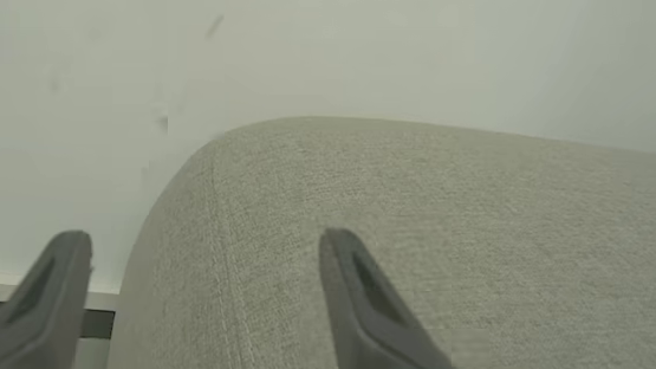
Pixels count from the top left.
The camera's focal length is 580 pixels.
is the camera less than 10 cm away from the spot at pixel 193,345 Nope
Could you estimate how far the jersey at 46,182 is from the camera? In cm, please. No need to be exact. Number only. Not in this picture
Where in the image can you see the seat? 531,330
